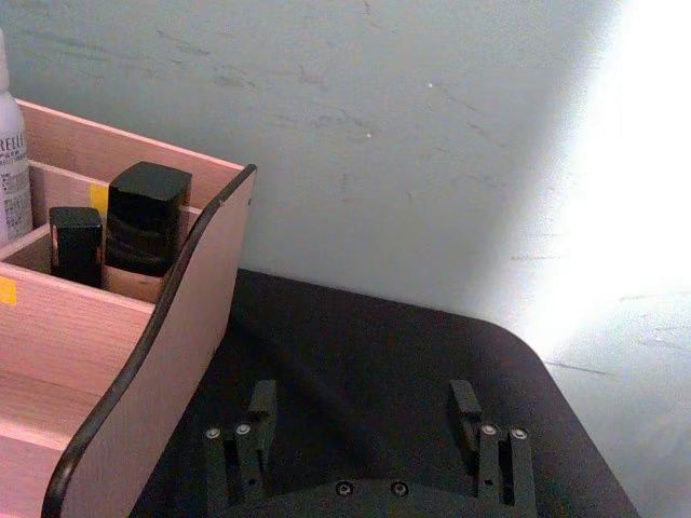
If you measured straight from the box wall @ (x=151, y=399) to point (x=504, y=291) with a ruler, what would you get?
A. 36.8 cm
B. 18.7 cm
A
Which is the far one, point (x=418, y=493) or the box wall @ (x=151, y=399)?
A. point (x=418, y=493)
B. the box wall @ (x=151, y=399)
B
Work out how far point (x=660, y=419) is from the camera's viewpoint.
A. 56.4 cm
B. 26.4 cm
A
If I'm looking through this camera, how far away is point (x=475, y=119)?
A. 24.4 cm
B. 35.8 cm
B
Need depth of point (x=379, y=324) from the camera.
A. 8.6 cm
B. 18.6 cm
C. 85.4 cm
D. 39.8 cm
D
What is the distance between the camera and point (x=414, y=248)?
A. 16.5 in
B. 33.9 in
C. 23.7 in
A
